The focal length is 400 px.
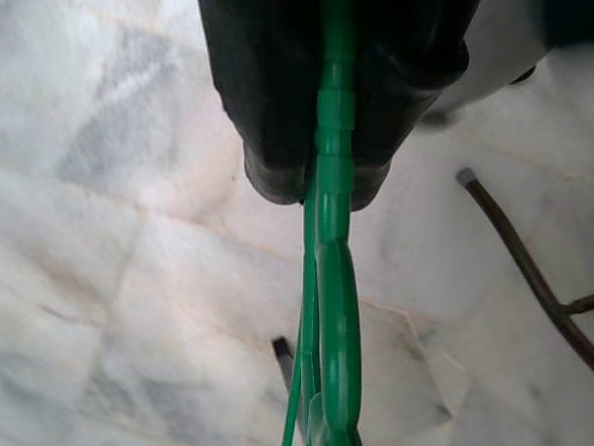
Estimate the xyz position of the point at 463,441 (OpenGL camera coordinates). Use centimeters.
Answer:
(26.6, -35.0, -62.6)

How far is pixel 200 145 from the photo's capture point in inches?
22.66

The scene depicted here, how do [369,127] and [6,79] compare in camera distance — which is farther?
[6,79]

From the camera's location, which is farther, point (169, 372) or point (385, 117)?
point (169, 372)

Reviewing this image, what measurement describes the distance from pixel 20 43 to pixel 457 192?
652 mm

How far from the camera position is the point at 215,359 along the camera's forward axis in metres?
0.60

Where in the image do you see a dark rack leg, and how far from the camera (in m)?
[530, 272], 0.585 m

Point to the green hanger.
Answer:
[332,315]

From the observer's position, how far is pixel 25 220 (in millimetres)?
583

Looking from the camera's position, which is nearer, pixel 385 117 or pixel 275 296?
pixel 385 117

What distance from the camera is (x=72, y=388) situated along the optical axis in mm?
602

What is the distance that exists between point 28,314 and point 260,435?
0.39 metres

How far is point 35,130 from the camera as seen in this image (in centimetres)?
57.2

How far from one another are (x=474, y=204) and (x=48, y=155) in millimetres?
620

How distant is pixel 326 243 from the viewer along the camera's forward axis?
2.37 inches

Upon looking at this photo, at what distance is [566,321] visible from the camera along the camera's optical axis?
0.59 meters

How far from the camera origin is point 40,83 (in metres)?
0.57

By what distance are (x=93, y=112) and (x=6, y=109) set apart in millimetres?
121

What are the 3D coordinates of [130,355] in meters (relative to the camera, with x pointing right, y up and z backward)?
(-0.250, -0.199, -0.600)
